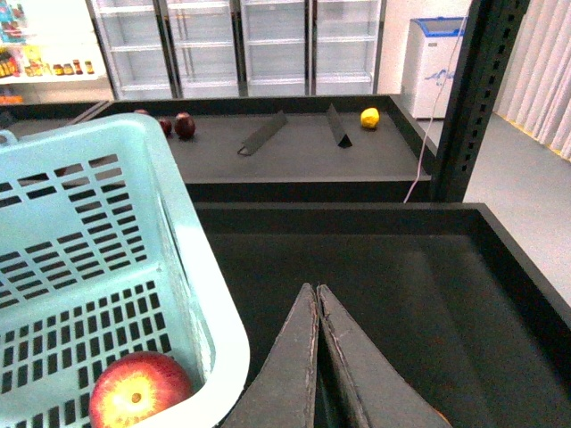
Operator: What's the spatial distance between the apple @ (136, 389) and the black post @ (468, 99)?
Robot: 70.6 centimeters.
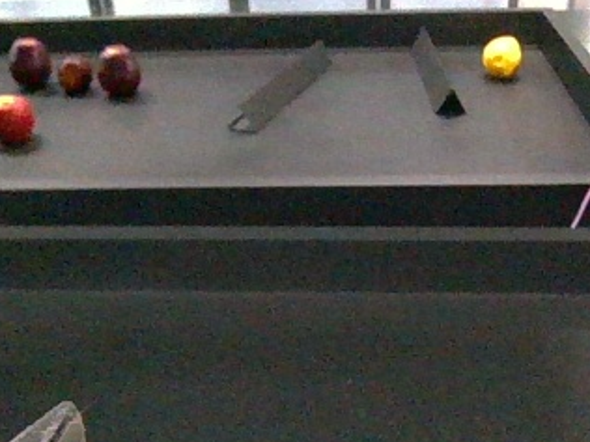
Operator: What's the spatial distance between the surface at (374, 418) and the surface at (469, 90)?
Robot: 84.2 centimeters.
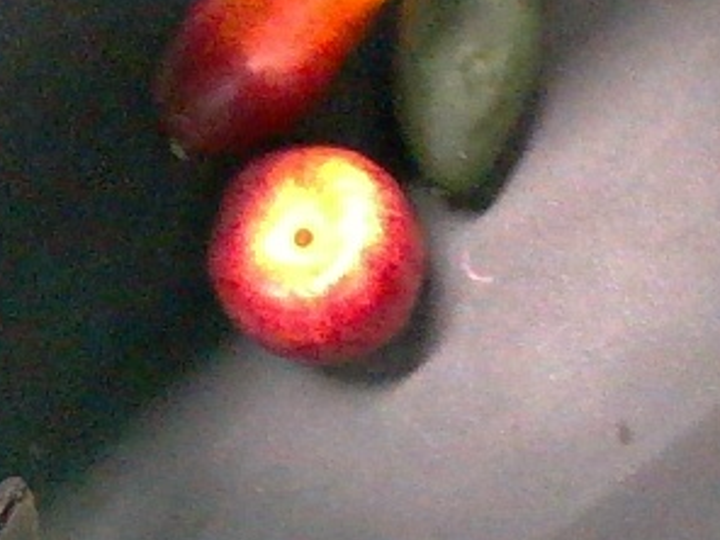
Operator: What's the spatial distance between the red apple @ (319, 254) and the elongated maroon-orange fruit @ (273, 25)?
Robot: 10.3 centimeters.
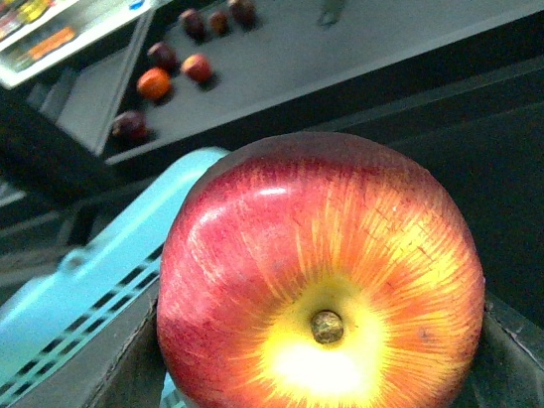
Operator: What's the spatial distance between the apple @ (323, 277) and the surface at (423, 340)?
Robot: 2.2 centimeters.
